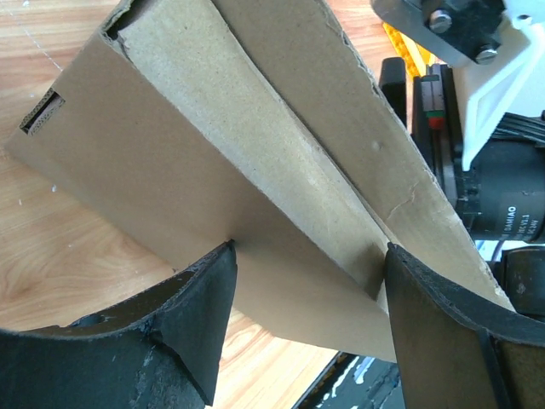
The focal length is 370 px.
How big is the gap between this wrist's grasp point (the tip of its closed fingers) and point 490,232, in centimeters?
8.1

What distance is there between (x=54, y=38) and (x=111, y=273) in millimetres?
122

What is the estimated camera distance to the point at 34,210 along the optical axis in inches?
7.30

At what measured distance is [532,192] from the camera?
0.138m

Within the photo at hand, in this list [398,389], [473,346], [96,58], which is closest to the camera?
[473,346]

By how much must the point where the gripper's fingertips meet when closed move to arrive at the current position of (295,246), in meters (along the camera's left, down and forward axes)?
(0.007, -0.004, -0.021)

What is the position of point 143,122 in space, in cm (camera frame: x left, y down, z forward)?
(3.6, -2.3, 10.7)

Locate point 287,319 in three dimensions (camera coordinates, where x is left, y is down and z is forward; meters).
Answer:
(-0.009, 0.067, 0.214)

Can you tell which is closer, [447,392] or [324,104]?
[447,392]

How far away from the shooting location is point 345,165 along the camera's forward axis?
0.123m

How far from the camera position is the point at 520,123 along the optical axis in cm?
13.8

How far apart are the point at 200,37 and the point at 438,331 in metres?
0.094

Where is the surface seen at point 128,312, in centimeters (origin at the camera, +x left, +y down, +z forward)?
(3.1, 2.3, 8.2)

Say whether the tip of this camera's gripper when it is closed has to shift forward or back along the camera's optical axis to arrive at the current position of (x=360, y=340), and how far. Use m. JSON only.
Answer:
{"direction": "forward", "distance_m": 0.032}

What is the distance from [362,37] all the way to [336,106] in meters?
0.311

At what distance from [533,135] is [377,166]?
2.88 inches

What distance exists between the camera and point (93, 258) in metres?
0.200

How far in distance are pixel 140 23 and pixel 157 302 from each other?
65 mm

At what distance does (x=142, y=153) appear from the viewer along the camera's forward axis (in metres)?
0.124

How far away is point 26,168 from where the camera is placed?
185mm

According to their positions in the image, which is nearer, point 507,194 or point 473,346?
point 473,346

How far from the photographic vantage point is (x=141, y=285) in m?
0.214

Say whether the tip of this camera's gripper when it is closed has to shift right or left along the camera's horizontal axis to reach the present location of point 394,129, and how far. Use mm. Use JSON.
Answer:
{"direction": "right", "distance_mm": 23}

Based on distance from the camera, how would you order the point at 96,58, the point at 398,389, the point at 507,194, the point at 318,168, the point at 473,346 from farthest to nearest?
1. the point at 398,389
2. the point at 507,194
3. the point at 318,168
4. the point at 96,58
5. the point at 473,346

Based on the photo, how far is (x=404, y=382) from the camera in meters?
0.109

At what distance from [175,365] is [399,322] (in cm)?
7.0

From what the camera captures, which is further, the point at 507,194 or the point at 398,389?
the point at 398,389
